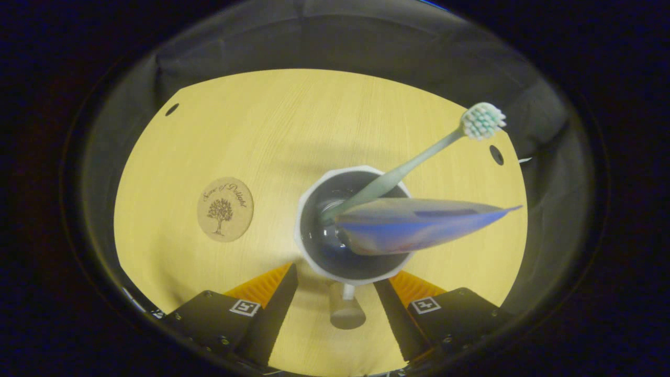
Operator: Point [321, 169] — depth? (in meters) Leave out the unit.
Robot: 0.201
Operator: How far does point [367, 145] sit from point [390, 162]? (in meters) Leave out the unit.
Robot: 0.041
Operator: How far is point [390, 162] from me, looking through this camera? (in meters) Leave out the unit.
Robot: 0.209
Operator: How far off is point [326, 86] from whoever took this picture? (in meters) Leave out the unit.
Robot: 0.255
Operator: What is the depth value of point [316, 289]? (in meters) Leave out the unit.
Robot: 0.160
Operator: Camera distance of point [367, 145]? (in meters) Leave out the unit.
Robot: 0.215
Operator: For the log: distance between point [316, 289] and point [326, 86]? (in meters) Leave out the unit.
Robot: 0.364
